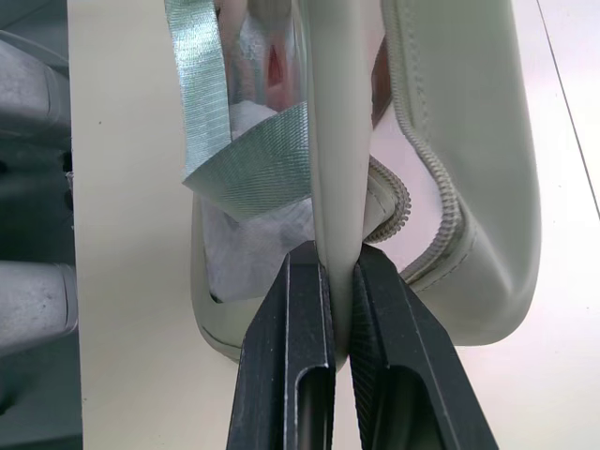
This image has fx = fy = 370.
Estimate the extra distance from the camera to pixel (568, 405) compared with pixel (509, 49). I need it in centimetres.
16.1 cm

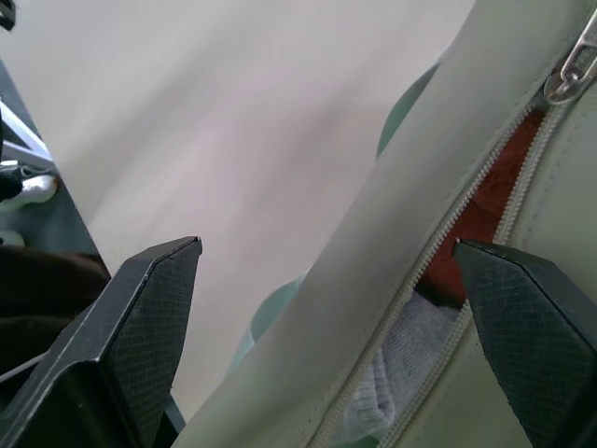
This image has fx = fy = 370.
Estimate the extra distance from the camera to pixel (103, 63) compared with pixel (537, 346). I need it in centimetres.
32.3 cm

